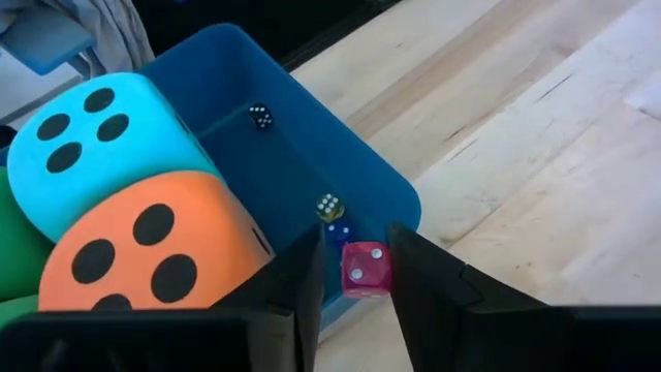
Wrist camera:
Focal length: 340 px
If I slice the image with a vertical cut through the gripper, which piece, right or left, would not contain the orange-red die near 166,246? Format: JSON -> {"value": "right"}
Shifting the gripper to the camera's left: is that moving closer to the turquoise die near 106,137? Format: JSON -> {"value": "yes"}
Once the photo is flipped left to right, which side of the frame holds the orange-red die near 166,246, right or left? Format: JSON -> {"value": "right"}
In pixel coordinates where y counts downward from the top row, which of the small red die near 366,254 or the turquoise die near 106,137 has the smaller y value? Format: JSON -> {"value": "the turquoise die"}
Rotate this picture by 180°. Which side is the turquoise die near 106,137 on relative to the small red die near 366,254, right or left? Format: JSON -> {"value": "right"}
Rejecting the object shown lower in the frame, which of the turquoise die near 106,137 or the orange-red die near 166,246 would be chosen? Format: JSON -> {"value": "the turquoise die"}
